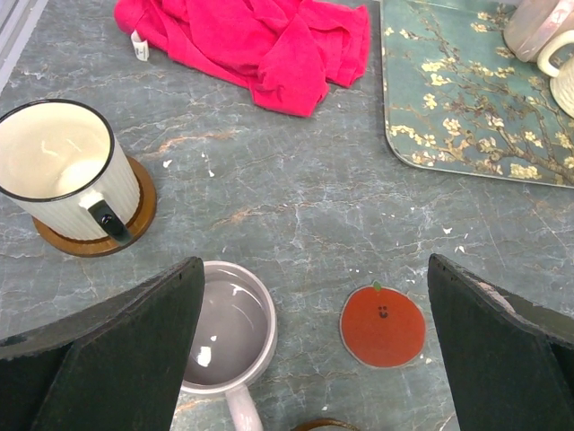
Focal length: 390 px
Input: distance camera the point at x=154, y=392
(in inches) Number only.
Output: 4.2
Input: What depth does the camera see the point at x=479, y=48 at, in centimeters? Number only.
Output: 53.4
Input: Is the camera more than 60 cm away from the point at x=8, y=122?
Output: Nope.
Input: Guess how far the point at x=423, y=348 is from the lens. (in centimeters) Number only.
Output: 37.1
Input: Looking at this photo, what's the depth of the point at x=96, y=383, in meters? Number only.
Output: 0.080
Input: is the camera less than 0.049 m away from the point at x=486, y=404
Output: Nope.
